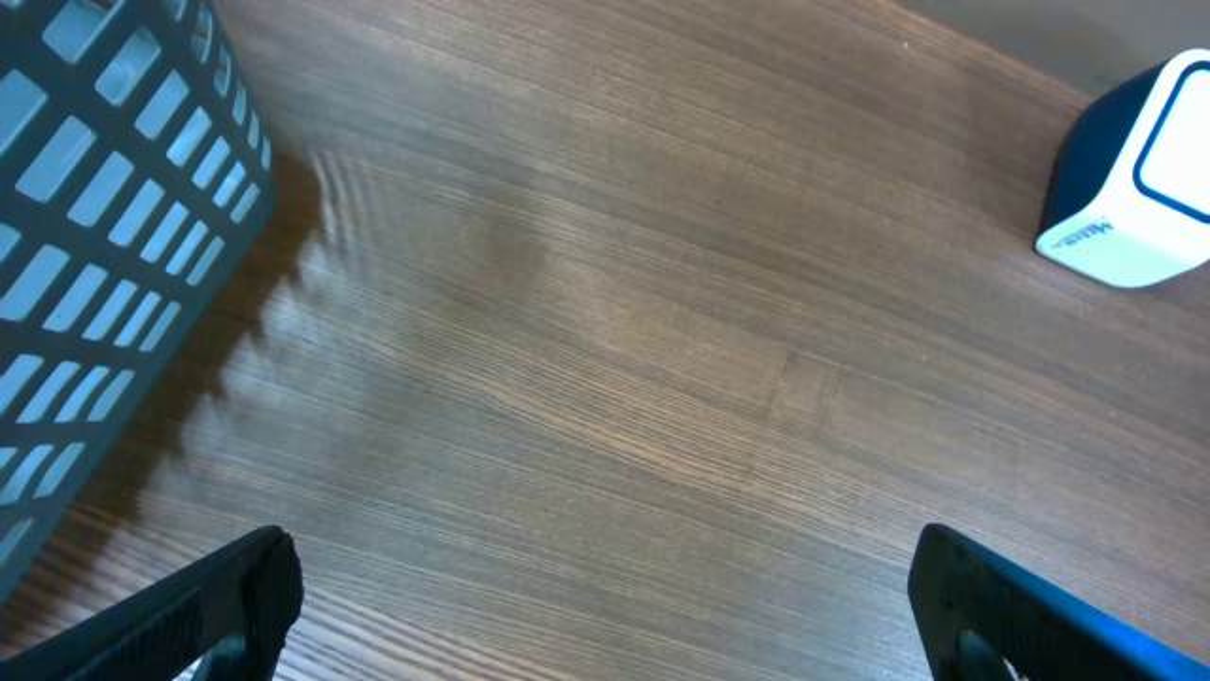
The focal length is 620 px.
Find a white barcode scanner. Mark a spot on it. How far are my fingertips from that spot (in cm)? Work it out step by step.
Where the fingertips would meet: pixel (599, 559), depth ≈ 9.5 cm
White barcode scanner: pixel (1127, 201), depth ≈ 37.0 cm
Ahead = object depth - fingertip depth = 37.0 - 9.5 = 27.5 cm
Right of the fingertips ≈ 32.0 cm
Down from the fingertips ≈ -12.0 cm
Distance = √(ahead² + right² + down²) = √(27.5² + 32.0² + (-12.0)²) = 43.9 cm
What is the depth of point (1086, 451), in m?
0.404
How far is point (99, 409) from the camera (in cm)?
26.9
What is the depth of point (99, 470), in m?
0.312
